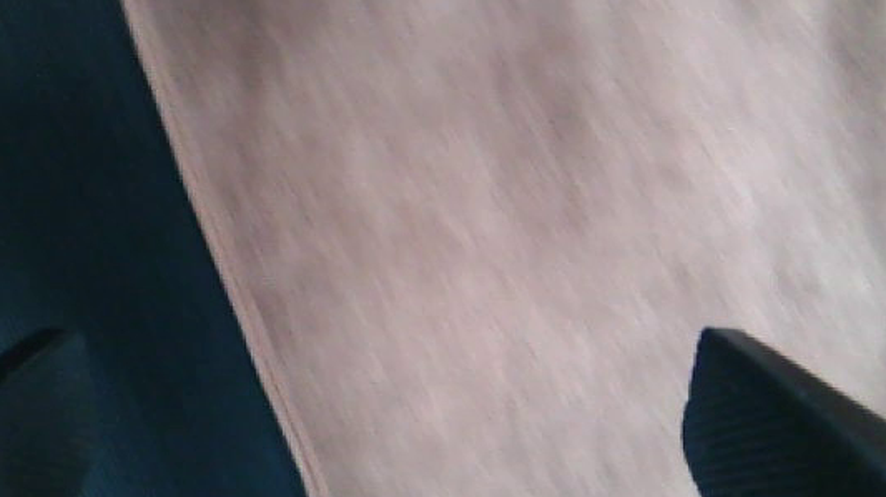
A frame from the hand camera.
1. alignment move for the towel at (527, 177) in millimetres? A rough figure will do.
32 to the right and 5 up
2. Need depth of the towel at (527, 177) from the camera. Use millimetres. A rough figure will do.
189
